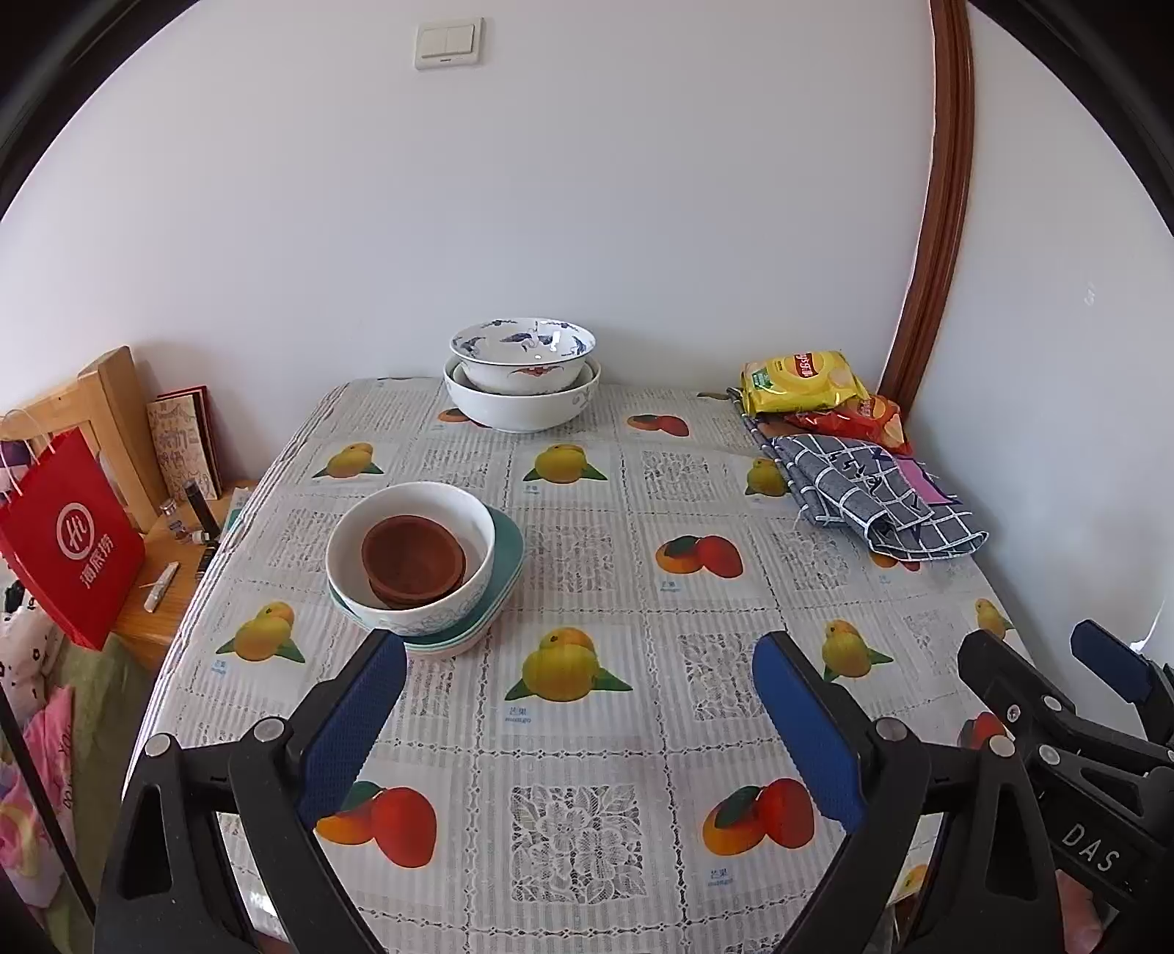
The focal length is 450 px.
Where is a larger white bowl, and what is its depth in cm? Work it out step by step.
Location: (523, 408)
Edges: (449, 395), (593, 395)
Apparent size = 593 - 449 = 144 px
Actual size ~ 16.8 cm
Depth = focal length * actual size / apparent size = 450 * 16.8 / 144 = 52.5 cm
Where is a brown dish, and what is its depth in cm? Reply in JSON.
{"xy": [413, 558], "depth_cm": 30.4}
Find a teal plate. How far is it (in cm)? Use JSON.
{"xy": [508, 547], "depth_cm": 34.0}
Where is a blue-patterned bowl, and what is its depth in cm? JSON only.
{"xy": [523, 353], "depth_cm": 60.3}
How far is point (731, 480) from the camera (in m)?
0.51
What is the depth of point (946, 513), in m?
0.44
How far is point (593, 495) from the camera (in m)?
0.47
